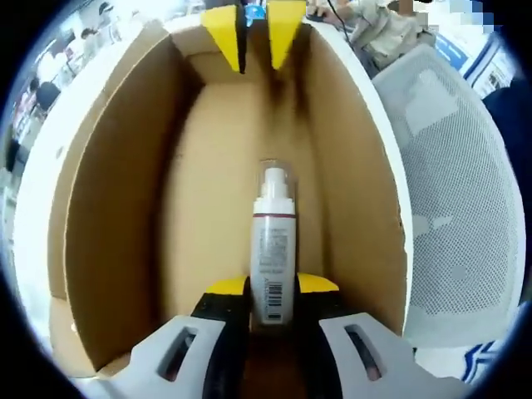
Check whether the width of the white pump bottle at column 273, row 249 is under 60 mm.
Yep.
